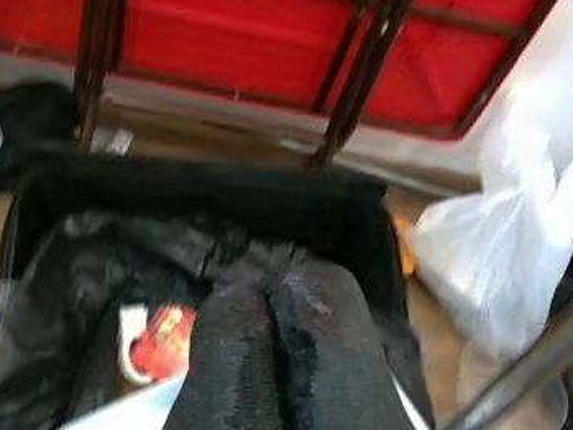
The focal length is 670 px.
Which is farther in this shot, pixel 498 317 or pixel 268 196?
pixel 498 317

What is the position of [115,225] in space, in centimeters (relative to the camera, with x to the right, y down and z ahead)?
(-21.3, 1.4, 82.3)

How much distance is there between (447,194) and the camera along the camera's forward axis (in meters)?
1.340

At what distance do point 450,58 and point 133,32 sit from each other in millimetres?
496

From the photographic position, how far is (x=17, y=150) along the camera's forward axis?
1.074 meters

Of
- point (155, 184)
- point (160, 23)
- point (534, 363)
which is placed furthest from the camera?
point (160, 23)

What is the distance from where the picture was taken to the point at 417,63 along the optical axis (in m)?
1.069

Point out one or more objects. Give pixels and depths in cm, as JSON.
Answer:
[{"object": "red-and-white scrap", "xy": [155, 338], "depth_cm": 83.3}]

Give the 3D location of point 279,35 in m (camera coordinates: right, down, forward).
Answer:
(-0.011, -0.275, 1.017)

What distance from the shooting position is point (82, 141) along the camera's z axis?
1.041m

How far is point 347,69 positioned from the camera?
1.060 metres

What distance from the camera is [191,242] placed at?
857mm

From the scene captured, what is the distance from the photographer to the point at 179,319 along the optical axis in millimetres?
842

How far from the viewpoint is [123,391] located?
2.678 feet

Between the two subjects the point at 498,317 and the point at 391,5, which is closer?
the point at 391,5

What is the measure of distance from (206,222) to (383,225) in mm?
235

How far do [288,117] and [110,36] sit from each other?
1.087 feet

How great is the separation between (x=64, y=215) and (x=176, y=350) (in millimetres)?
219
